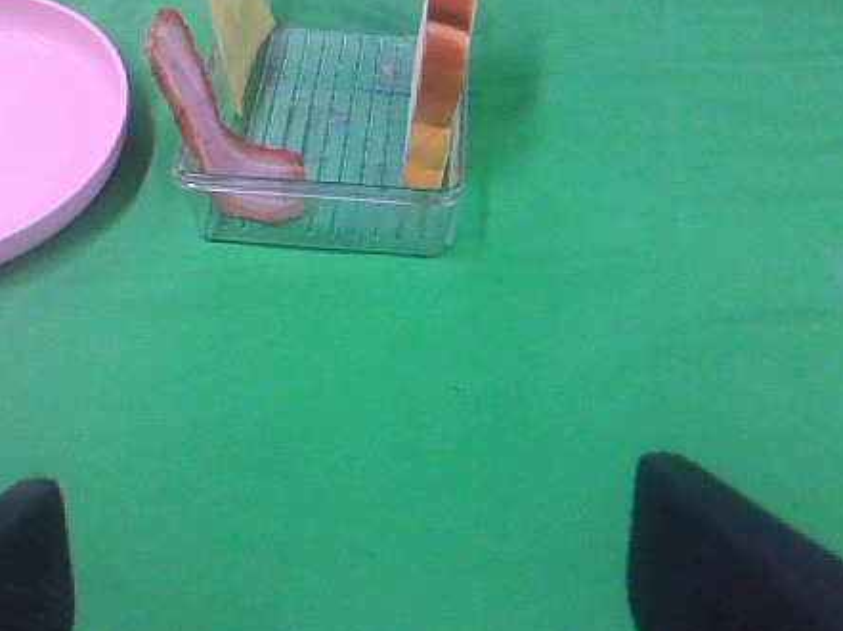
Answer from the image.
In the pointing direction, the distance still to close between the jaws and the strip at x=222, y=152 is 13.6 inches.
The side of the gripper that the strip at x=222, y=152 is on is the left.
